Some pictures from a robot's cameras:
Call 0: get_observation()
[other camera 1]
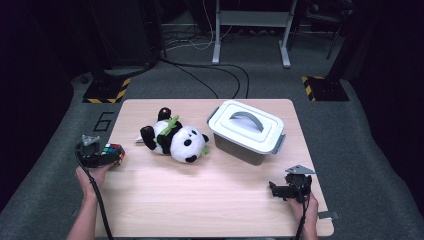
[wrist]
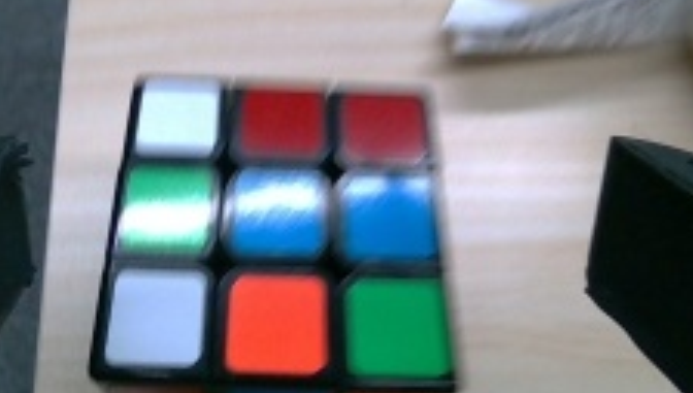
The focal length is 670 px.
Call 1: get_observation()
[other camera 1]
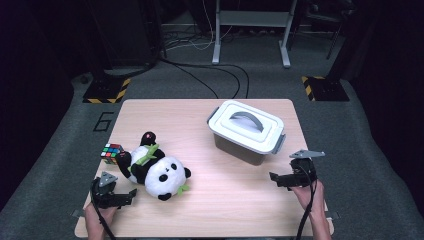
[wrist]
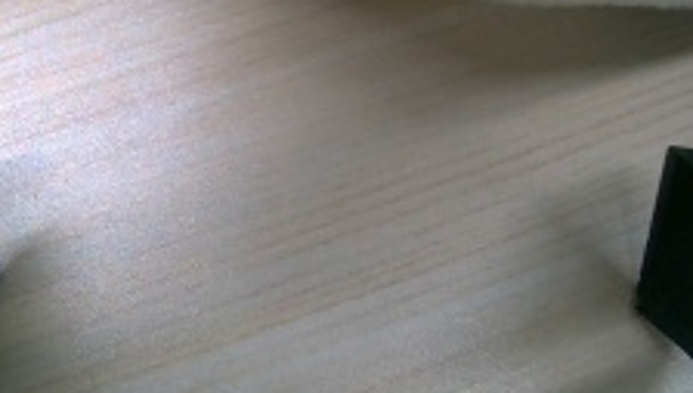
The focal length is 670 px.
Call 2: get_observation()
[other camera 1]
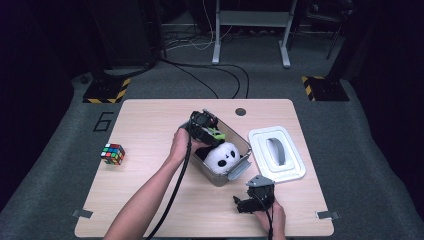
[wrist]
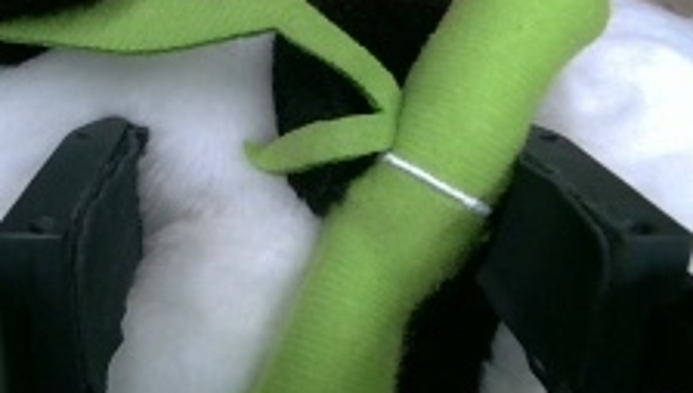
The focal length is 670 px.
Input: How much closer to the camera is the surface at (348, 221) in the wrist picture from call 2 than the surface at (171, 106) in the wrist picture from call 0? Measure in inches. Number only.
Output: 1.5
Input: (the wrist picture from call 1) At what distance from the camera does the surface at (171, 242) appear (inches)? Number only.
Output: 4.0
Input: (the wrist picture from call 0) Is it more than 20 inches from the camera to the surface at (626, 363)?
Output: No
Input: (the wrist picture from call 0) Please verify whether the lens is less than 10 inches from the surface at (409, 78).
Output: Yes
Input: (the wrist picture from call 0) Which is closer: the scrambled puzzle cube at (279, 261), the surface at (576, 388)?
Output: scrambled puzzle cube at (279, 261)
